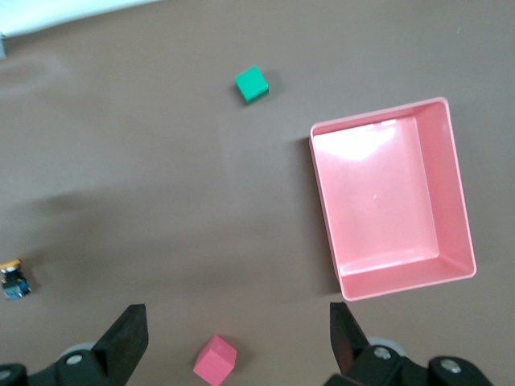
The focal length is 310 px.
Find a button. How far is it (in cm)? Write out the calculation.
Location: (15, 281)
Edge pixels: (8, 262), (19, 298)
Size in the image = √((19 - 8)² + (298 - 262)²) = 38 px
Physical size ≈ 8.0 cm
Depth = focal length · physical size / size in the image = 310 · 8.0 / 38 = 65.3 cm
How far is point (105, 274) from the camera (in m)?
0.67
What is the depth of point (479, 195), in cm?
63.8
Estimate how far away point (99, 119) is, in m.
0.65
